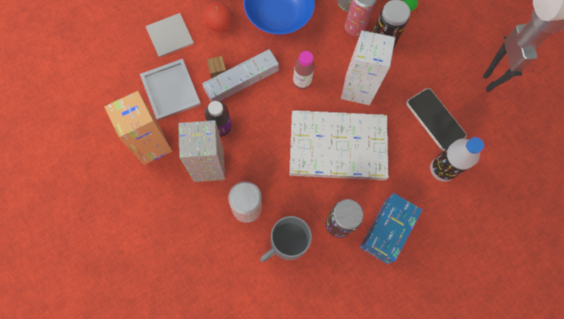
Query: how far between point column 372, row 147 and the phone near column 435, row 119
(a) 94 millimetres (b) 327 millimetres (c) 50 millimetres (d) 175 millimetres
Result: d
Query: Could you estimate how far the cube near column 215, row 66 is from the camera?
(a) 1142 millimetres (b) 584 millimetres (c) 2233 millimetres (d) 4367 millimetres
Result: a
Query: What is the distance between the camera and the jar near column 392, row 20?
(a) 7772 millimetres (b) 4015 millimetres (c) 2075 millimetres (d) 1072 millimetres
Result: d
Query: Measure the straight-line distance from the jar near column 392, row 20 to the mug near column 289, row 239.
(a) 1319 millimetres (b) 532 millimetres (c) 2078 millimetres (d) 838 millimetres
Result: b
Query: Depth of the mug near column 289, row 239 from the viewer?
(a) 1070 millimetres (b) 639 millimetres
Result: a
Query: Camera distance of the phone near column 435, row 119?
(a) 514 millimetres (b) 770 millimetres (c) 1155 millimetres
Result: c
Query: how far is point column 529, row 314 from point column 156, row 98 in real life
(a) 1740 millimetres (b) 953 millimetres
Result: b
